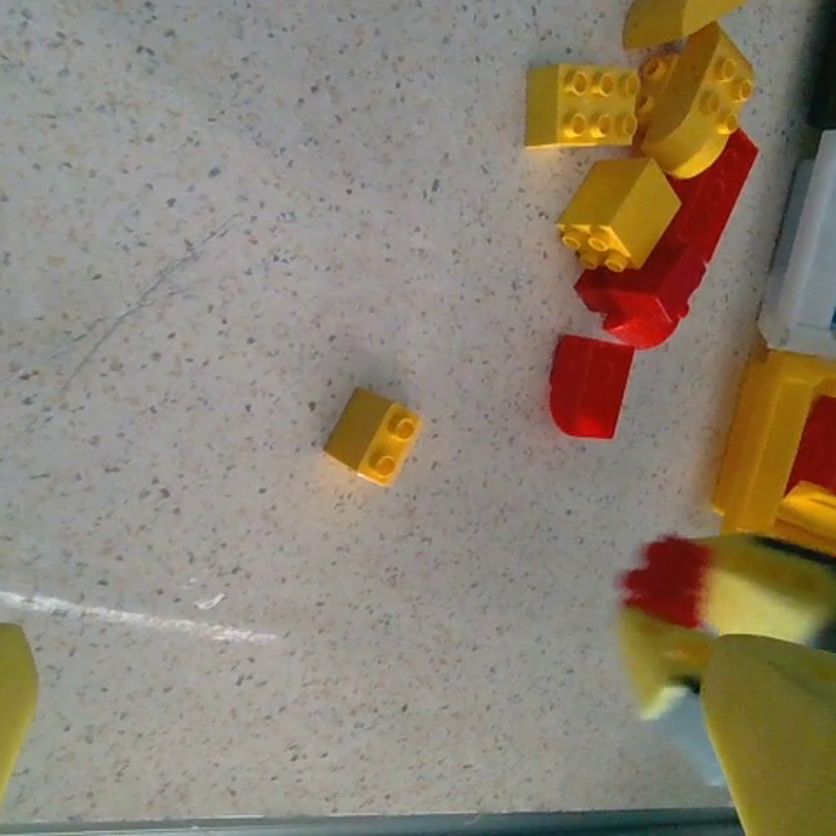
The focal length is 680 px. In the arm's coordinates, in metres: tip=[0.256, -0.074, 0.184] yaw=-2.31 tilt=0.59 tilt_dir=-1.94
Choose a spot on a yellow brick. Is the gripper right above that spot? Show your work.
Yellow brick: at (375, 434)
Going straight down, the gripper lands at: (103, 401)
Gap right in the picture ≈ 0.094 m
Gap up in the picture ≈ -0.019 m
Picture right, in the arm's axes = (cos(yaw), sin(yaw)) = (cos(-2.31), sin(-2.31)) = (-0.674, -0.739)
Picture up, in the arm's axes = (-sin(yaw), cos(yaw)) = (0.739, -0.674)
Move = gap right * picture right + gap up * picture up = 0.094 * (-0.674, -0.739) + (-0.019) * (0.739, -0.674) = (-0.077, -0.057) m
Target = tip + move = (0.256, -0.074) + (-0.077, -0.057) = (0.179, -0.131) m
Distance to move = sqrt((-0.077)^2 + (-0.057)^2) = 0.096 m
Lined up (within 0.02 m)? 0.096 >= 0.02, so no
